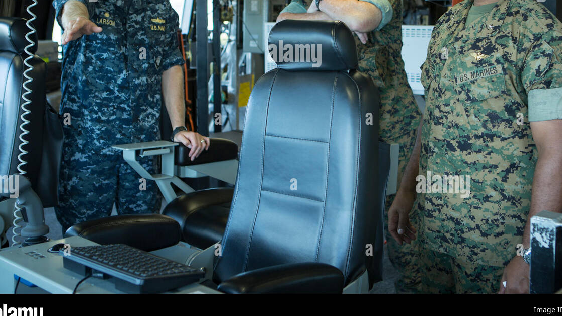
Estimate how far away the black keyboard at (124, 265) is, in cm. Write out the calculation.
Opposite edges: (62, 247), (185, 286)
True size ≈ 27.4 cm
Size in the image = √((185 - 62)² + (286 - 247)²) = 129 px
Focal length ≈ 590 px
Depth = focal length × true size / size in the image = 590 × 27.4 / 129 = 125.3 cm
